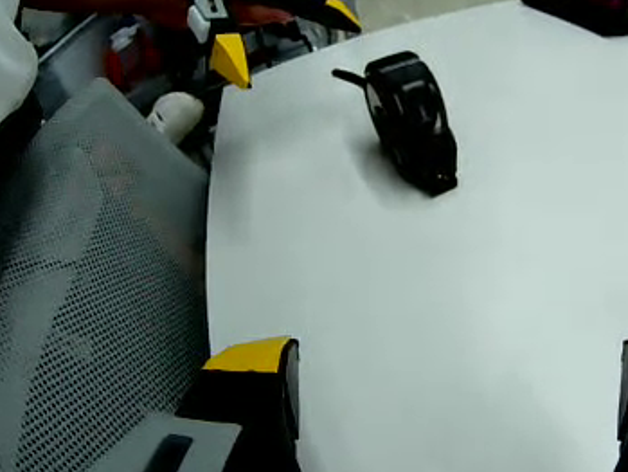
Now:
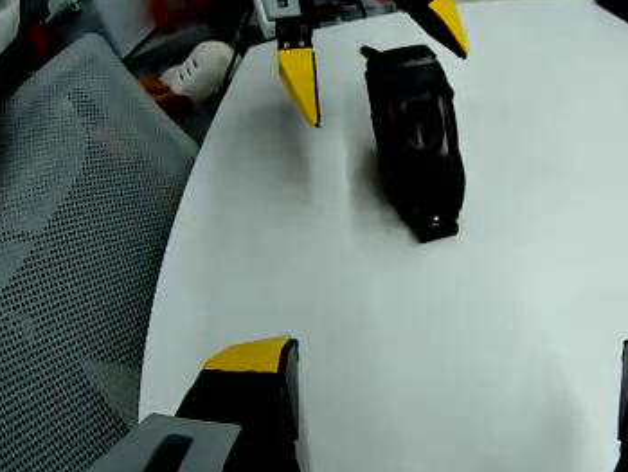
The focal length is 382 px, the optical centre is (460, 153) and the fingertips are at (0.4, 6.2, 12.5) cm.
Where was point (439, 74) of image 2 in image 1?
[425, 68]
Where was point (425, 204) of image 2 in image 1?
[430, 167]
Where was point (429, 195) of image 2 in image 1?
[432, 159]
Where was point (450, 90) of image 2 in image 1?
[434, 80]
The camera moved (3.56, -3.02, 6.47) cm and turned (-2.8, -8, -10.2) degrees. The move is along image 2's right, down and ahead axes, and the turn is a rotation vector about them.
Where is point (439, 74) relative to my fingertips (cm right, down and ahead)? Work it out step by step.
Same point in image 1: (425, 68)
Lens distortion: small
Corrected for the turn = (425, 68) rotated by (2.8, 8, 10.2) degrees = (496, 48)
Disparity in x = 496 − 439 = 57 px
Pixels from centre = 496 − 460 = 36 px
Depth = (focal length × move right − pixels from centre × move ahead) / disparity = (382 × 3.56 − 36 × 6.47) / 57 = (1359.92 − 232.92) / 57 = 1127 / 57 = 19.8 cm
Right of the camera = (x − centre x) × depth / focal length = (439 − 460) × 19.8 / 382 = -1.1 cm
Down from the camera = (y − centre y) × depth / focal length = (74 − 153) × 19.8 / 382 = -4.1 cm
Offset = (right, down, depth) − fingertips = (-1.1, -4.1, 19.8) − (0.4, 6.2, 12.5) = (-1.5, -10.3, 7.3) cm
Is that point where the fingertips would close? no
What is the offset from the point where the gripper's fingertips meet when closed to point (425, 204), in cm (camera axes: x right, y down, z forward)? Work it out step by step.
Same point in image 1: (430, 167)
Lens distortion: small
Corrected for the turn = (430, 167) rotated by (2.8, 8, 10.2) degrees = (483, 148)
Disparity in x = 483 − 425 = 58 px
Pixels from centre = 483 − 460 = 23 px
Depth = (focal length × move right − pixels from centre × move ahead) / disparity = (382 × 3.56 − 23 × 6.47) / 58 = (1359.92 − 148.81) / 58 = 1211.11 / 58 = 20.9 cm
Right of the camera = (x − centre x) × depth / focal length = (425 − 460) × 20.9 / 382 = -1.9 cm
Down from the camera = (y − centre y) × depth / focal length = (204 − 153) × 20.9 / 382 = 2.8 cm
Offset = (right, down, depth) − fingertips = (-1.9, 2.8, 20.9) − (0.4, 6.2, 12.5) = (-2.3, -3.4, 8.4) cm
Is that point where the fingertips would close? no
